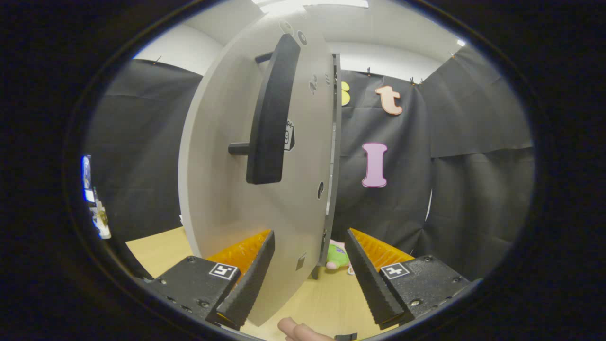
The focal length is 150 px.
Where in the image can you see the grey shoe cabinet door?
(222,189)

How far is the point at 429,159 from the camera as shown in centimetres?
82.9

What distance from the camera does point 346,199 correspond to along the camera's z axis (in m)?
0.925

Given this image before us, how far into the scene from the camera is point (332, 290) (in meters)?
0.394

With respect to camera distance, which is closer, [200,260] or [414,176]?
[200,260]

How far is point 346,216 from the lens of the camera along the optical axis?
935 millimetres

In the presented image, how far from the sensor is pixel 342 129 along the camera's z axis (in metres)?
0.916

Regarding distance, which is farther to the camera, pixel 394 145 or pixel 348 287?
pixel 394 145

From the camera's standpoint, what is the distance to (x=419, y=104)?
32.90 inches

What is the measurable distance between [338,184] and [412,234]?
715mm

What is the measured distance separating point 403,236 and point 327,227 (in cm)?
86.1

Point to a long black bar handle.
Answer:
[272, 113]

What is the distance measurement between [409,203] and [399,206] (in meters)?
0.080

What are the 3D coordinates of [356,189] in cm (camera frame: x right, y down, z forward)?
(29.5, 8.7, 91.2)

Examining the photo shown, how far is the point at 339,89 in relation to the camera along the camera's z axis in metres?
0.376

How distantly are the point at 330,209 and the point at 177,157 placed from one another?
123.7 cm

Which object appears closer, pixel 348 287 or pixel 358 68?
pixel 348 287

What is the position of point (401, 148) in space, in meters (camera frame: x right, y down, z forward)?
(0.615, -0.212, 0.869)

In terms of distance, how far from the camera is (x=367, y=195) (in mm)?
908

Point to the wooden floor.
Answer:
(326,298)
